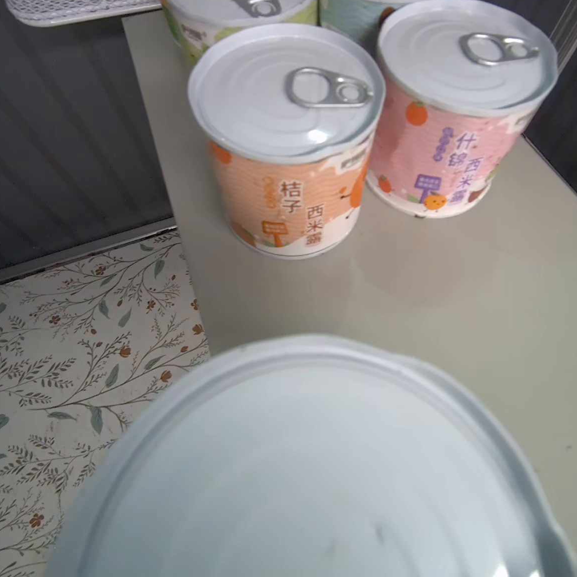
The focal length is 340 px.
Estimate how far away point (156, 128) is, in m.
0.21
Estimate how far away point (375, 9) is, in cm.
16.3
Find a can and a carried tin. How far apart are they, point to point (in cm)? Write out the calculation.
Can: at (285, 88), depth ≈ 13.2 cm
Carried tin: at (218, 5), depth ≈ 15.7 cm
Difference across the image ≈ 6.0 cm
Depth difference = 15.7 − 13.2 = 2.5 cm
Distance = √(difference across the image² + depth difference²) = √(6.0² + 2.5²) = 6.5 cm
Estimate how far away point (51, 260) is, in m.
0.57
